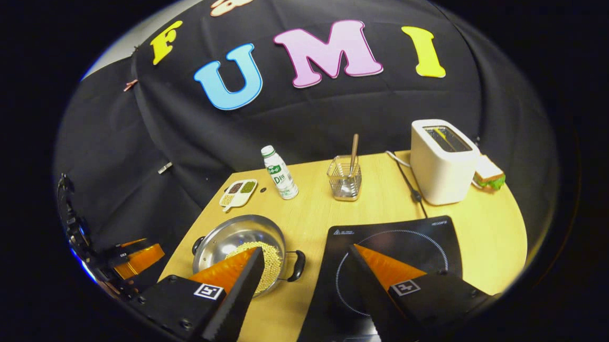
Prompt: What's the z-distance of point column 337, row 118 from the camera?
Response: Roughly 0.704 m.

Prompt: Which one is more distant from the lens: point column 166, row 241 or point column 402, row 113?
Response: Point column 166, row 241.

Prompt: In the actual world, point column 346, row 88 is how far from point column 166, row 241?
Response: Roughly 1.568 m.

Prompt: What distance separates point column 346, row 88 from the camera?
Response: Roughly 0.613 m.

